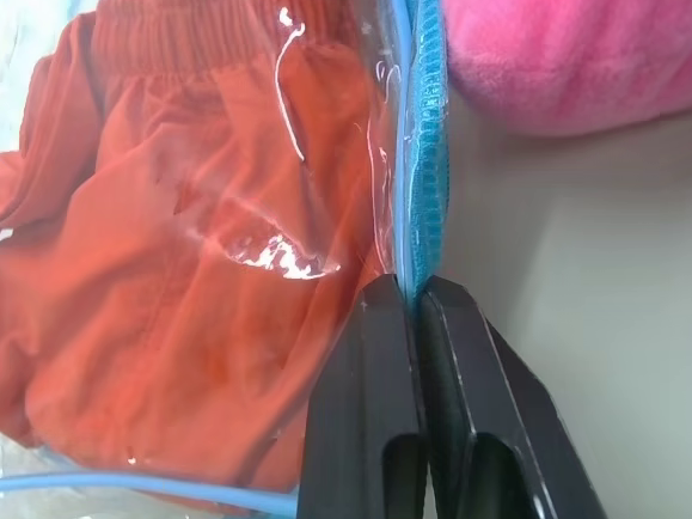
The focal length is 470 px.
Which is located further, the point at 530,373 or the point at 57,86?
the point at 57,86

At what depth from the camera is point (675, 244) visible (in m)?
0.106

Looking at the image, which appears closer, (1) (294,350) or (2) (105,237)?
(1) (294,350)

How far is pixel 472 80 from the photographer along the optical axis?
93 millimetres

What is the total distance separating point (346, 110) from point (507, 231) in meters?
0.053

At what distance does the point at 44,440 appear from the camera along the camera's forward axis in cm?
15.2

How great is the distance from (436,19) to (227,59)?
75 mm

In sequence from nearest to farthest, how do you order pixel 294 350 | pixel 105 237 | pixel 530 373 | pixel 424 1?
pixel 530 373, pixel 424 1, pixel 294 350, pixel 105 237

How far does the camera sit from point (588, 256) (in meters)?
0.115

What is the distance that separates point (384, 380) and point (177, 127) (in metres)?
0.114

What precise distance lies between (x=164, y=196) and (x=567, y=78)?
0.110 meters

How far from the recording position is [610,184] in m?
0.116

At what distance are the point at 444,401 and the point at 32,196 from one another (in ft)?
0.522

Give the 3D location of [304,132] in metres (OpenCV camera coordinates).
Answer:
(-0.011, -0.033, 0.123)

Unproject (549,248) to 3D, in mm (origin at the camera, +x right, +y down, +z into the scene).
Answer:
(52, -3, 120)

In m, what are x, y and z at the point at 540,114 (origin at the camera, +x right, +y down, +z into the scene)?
(0.040, -0.030, 0.096)

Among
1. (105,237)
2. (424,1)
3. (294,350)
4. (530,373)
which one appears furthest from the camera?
(105,237)

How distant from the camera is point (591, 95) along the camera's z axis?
89 mm

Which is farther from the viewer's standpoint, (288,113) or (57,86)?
(57,86)

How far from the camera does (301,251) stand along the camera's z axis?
0.117 metres

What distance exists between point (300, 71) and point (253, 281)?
5.8 centimetres

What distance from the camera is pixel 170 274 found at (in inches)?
5.35

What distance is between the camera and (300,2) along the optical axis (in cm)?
13.1
